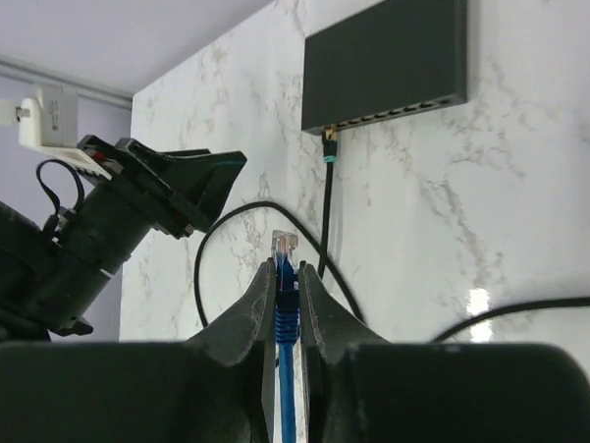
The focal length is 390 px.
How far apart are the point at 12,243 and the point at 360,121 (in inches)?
11.39

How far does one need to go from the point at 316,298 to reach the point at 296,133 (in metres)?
0.349

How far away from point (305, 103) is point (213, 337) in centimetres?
34.3

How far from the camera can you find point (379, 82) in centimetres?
32.7

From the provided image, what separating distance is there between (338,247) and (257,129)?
198 millimetres

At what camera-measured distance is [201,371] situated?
3.4 cm

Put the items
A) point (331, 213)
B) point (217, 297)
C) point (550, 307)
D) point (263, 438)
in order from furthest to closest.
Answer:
1. point (217, 297)
2. point (331, 213)
3. point (550, 307)
4. point (263, 438)

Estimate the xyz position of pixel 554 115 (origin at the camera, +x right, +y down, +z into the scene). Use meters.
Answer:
(0.174, -0.071, 0.255)

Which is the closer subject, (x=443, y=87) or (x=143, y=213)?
(x=443, y=87)

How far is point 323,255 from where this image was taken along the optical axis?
37.6 centimetres

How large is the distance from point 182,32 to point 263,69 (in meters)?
0.190

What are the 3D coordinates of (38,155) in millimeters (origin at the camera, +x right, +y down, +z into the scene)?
(-482, -124, 712)

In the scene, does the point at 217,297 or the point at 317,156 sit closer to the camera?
the point at 317,156

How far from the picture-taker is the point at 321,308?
9.7 cm

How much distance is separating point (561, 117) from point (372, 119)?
0.476 ft

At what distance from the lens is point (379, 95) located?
32.6 cm

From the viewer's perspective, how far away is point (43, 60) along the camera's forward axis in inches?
26.37

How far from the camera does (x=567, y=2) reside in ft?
0.832

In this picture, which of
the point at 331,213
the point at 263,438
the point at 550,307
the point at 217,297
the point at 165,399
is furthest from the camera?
the point at 217,297

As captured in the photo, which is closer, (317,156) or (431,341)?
(431,341)

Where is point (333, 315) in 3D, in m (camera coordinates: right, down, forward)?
(0.009, 0.023, 0.093)

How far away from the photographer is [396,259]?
333 millimetres

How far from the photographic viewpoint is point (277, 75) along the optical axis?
18.26 inches
